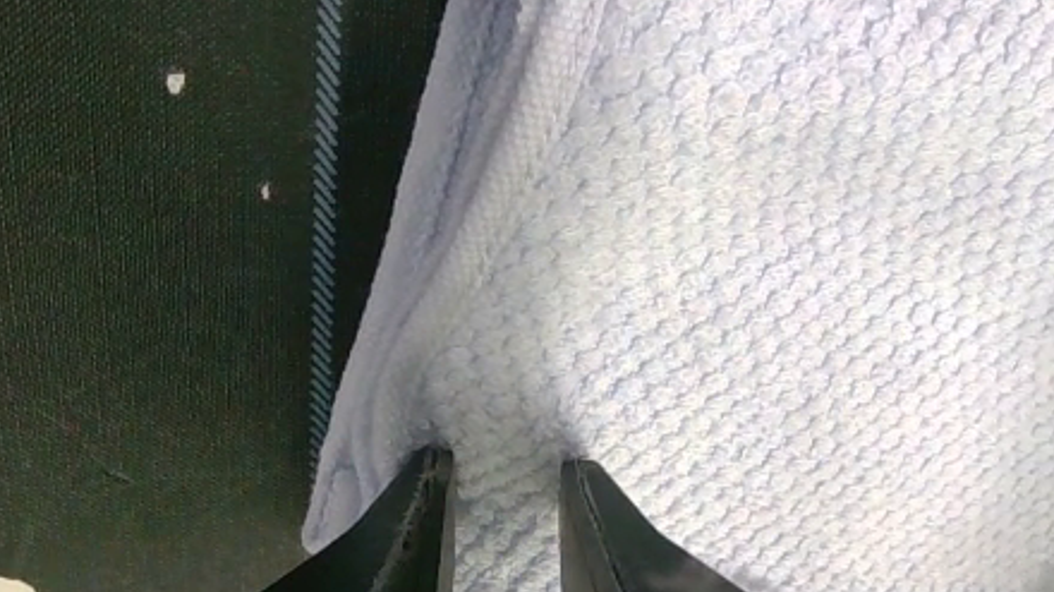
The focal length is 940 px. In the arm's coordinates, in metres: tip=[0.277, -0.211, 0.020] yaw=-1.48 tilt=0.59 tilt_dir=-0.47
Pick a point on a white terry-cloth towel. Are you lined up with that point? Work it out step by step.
White terry-cloth towel: at (827, 207)
Going straight down, the gripper lands at: (497, 474)
Error right in the image ≈ 0.056 m
Error up in the image ≈ 0.039 m
Image right, in the arm's axes = (cos(yaw), sin(yaw)) = (cos(-1.48), sin(-1.48)) = (0.091, -0.996)
Image up, in the arm's axes = (-sin(yaw), cos(yaw)) = (0.996, 0.091)
Move = error right × image right + error up × image up = 0.056 × (0.091, -0.996) + 0.039 × (0.996, 0.091) = (0.044, -0.052) m
Target = tip + move = (0.277, -0.211) + (0.044, -0.052) = (0.321, -0.263) m
Distance to move = √(0.044² + (-0.052)²) = 0.068 m
Lined up (within 0.02 m)? 0.068 ≥ 0.02, so no
